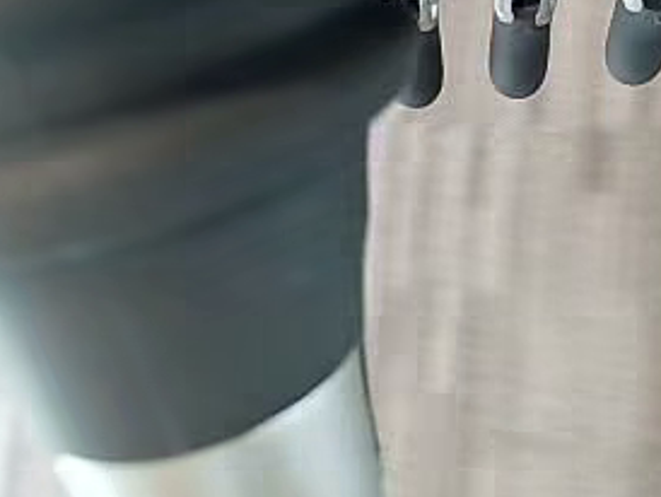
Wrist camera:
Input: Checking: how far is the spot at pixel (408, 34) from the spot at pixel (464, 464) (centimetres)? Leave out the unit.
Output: 68.9
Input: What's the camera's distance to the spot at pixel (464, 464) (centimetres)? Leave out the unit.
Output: 70.7
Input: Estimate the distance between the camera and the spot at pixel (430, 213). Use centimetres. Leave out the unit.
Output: 75.1
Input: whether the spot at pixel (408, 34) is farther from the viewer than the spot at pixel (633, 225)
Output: No
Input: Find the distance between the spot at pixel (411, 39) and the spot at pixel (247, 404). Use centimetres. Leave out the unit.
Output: 3.5
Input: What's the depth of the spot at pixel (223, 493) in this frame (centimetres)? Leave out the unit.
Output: 7.1
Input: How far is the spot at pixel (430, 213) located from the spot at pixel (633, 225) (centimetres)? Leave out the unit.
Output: 21.6
